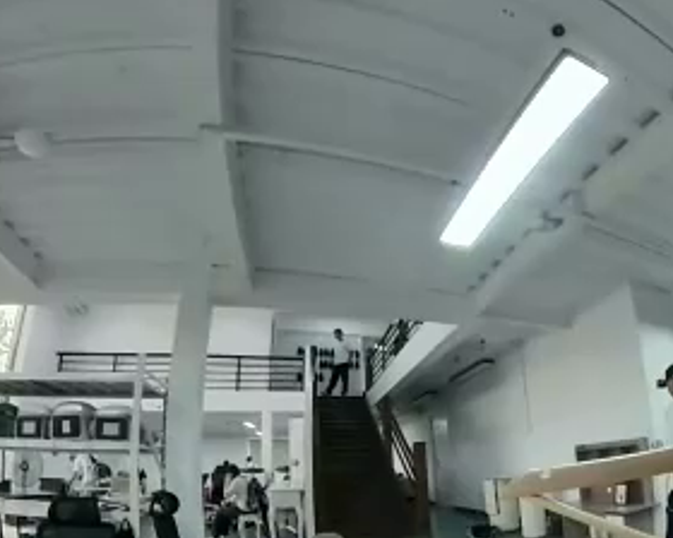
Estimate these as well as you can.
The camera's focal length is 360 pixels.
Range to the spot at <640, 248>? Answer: It's 230 centimeters away.
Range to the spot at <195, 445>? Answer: It's 266 centimeters away.
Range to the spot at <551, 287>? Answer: It's 307 centimeters away.
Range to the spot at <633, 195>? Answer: It's 191 centimeters away.
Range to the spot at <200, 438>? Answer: It's 274 centimeters away.
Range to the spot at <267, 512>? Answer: It's 405 centimeters away.
